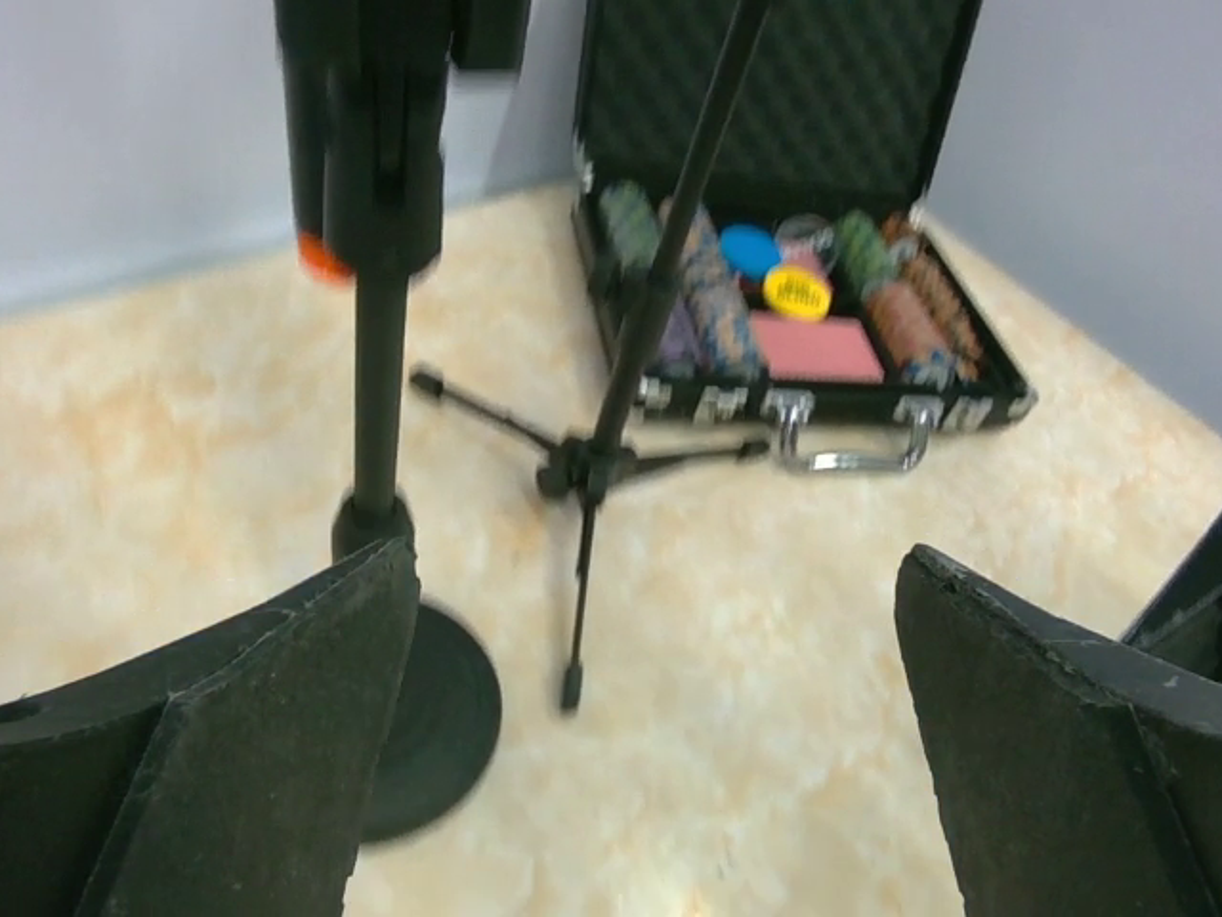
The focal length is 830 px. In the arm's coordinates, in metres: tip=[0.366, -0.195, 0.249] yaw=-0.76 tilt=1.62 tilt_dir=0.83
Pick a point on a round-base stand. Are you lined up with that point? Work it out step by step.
Round-base stand: pixel (451, 705)
Going straight down, the gripper lands at: (508, 914)
Offset right in the picture: about -0.035 m
Offset up in the picture: about 0.072 m
Picture right, in the arm's axes = (cos(yaw), sin(yaw)) = (cos(-0.76), sin(-0.76)) = (0.725, -0.689)
Picture up, in the arm's axes = (-sin(yaw), cos(yaw)) = (0.689, 0.725)
Move = offset right * picture right + offset up * picture up = -0.035 * (0.725, -0.689) + 0.072 * (0.689, 0.725) = (0.024, 0.076) m
Target = tip + move = (0.366, -0.195) + (0.024, 0.076) = (0.390, -0.119) m
Length of the move = sqrt(0.024^2 + 0.076^2) = 0.080 m
Lined up (within 0.02 m)? 0.080 >= 0.02, so no
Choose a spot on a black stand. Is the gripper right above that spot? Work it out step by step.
Black stand: pixel (590, 463)
Going straight down, the gripper lands at: (508, 914)
Offset right in the picture: about 0.013 m
Offset up in the picture: about 0.193 m
Picture right, in the arm's axes = (cos(yaw), sin(yaw)) = (cos(-0.76), sin(-0.76)) = (0.725, -0.689)
Picture up, in the arm's axes = (-sin(yaw), cos(yaw)) = (0.689, 0.725)
Move = offset right * picture right + offset up * picture up = 0.013 * (0.725, -0.689) + 0.193 * (0.689, 0.725) = (0.142, 0.131) m
Target = tip + move = (0.366, -0.195) + (0.142, 0.131) = (0.508, -0.064) m
Length of the move = sqrt(0.142^2 + 0.131^2) = 0.193 m
Lined up (within 0.02 m)? 0.193 >= 0.02, so no
